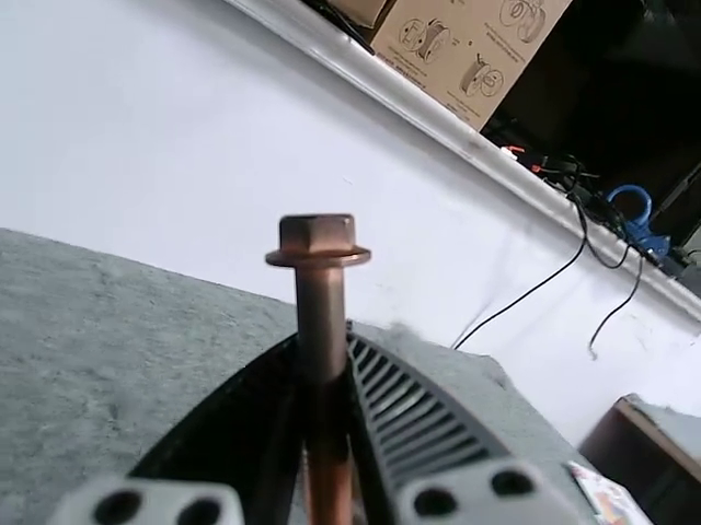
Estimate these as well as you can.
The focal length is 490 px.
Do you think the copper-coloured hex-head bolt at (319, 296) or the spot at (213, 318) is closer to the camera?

The copper-coloured hex-head bolt at (319, 296) is the nearer one.

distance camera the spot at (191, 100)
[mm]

Depth: 398 millimeters.

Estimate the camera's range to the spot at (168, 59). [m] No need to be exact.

Maybe 0.38 meters.

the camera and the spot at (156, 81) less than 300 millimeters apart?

no

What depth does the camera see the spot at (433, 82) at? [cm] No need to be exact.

That's 47 centimeters.

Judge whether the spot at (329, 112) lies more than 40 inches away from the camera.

no

